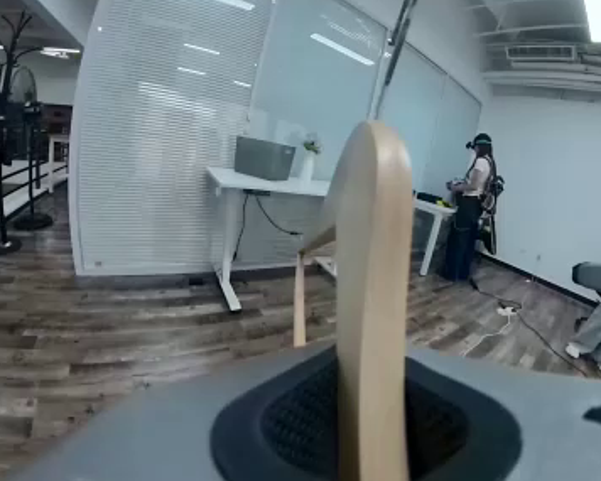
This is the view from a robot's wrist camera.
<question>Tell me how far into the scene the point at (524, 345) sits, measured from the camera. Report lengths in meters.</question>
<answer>Roughly 1.421 m.</answer>
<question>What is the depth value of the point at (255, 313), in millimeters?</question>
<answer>Looks like 1635 mm.</answer>
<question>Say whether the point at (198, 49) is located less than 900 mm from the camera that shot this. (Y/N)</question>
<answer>N</answer>
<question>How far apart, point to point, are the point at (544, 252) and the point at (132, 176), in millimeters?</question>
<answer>Best guess: 4597 mm.</answer>
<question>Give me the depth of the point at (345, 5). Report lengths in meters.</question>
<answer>Depth: 1.623 m.</answer>
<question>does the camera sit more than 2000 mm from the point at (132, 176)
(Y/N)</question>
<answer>N</answer>
